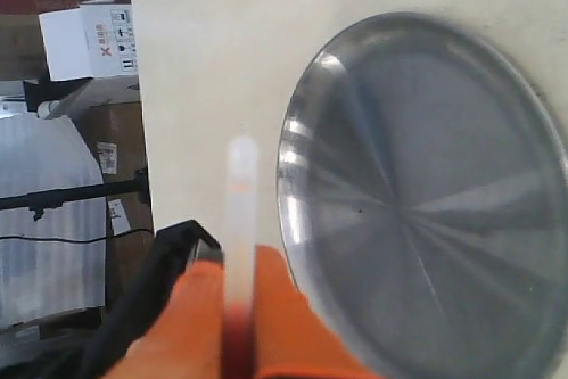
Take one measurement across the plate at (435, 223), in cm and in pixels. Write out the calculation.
Real size ≈ 24.9 cm
Edge pixels: (309, 64), (561, 358)
Size in pixels = √((561 − 309)² + (358 − 64)²) = 387 px
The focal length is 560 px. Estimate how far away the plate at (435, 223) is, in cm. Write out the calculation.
Distance = focal length × real size ÷ size in pixels = 560 × 24.9 ÷ 387 = 36.0 cm
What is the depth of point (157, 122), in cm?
79.4
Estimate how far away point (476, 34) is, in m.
0.309
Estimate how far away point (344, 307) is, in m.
0.434
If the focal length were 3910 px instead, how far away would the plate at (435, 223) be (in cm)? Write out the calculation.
Distance = focal length × real size ÷ size in pixels = 3910 × 24.9 ÷ 387 = 251.6 cm
